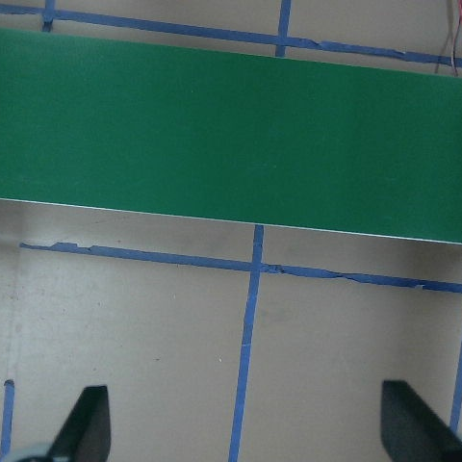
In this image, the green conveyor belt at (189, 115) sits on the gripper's left.
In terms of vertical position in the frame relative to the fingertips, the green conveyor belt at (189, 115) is further up.
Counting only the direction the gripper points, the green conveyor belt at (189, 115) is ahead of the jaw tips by 25.7 cm.
